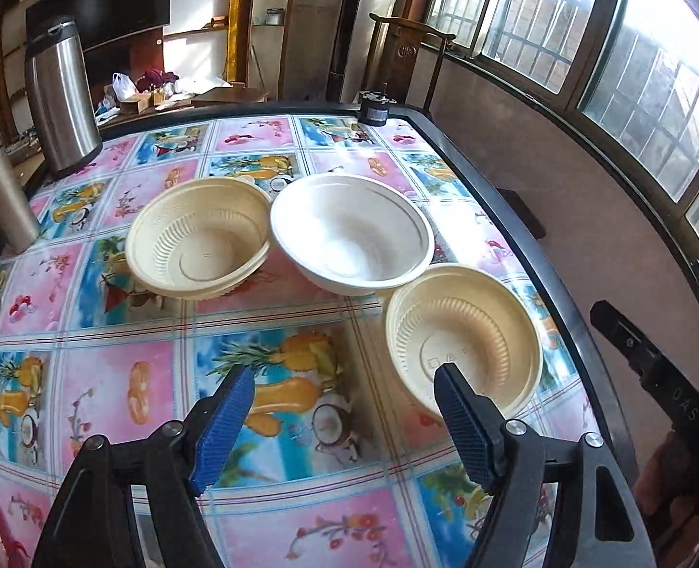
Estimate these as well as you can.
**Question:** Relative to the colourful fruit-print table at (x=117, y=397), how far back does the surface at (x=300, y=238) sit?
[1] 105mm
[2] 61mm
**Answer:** [1] 105mm

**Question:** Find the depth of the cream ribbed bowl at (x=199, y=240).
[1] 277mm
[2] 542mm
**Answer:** [1] 277mm

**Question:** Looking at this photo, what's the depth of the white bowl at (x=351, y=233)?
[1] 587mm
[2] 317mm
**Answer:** [2] 317mm

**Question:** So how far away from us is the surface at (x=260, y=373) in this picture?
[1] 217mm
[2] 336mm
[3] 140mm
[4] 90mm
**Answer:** [1] 217mm

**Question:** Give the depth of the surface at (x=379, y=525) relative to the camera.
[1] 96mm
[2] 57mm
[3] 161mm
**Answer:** [3] 161mm

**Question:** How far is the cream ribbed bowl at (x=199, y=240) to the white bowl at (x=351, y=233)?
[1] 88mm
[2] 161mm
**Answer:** [2] 161mm

